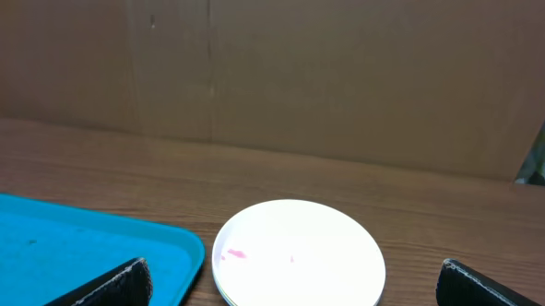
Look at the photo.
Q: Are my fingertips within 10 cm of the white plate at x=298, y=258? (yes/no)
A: no
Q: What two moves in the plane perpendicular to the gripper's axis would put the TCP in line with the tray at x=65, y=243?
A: 25.7 cm left and 14.8 cm down
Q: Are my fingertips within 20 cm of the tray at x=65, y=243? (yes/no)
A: no
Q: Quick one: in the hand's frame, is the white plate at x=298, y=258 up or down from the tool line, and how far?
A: 16.5 cm down
